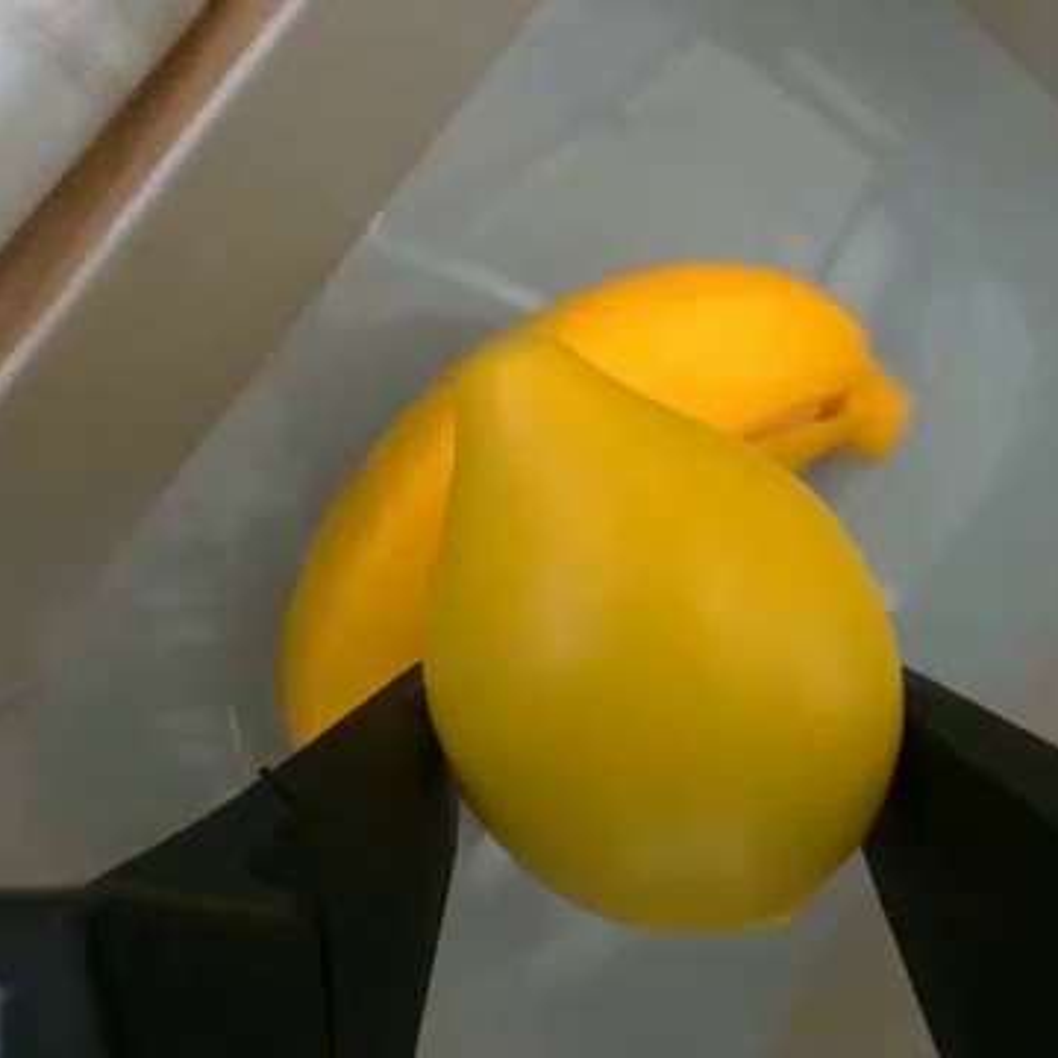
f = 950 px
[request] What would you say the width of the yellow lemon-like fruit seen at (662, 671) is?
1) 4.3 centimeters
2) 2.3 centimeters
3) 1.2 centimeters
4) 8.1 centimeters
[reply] 1
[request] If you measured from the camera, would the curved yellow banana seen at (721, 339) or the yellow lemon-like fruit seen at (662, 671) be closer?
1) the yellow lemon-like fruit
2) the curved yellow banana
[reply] 1
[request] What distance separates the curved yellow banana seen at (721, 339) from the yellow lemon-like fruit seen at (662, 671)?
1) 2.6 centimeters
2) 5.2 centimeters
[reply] 2
